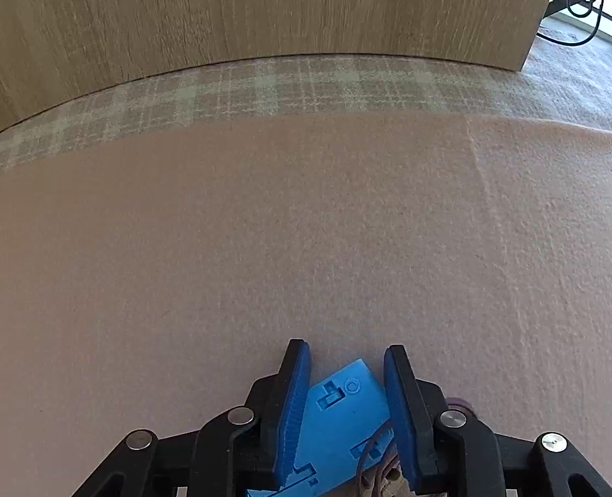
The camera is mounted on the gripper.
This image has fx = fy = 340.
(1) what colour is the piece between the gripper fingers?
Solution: bright blue
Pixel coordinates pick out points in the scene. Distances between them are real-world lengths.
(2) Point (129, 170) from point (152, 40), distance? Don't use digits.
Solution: three inches
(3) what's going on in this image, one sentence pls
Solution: A two-fingered gripper is at a flat piece with cutouts, with some thin cords beside it, over a plain cloth surface with a patterned fabric and a wood-look panel beyond.
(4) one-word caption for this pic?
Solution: Gripper
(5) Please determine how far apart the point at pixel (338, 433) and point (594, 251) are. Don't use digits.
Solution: seven inches
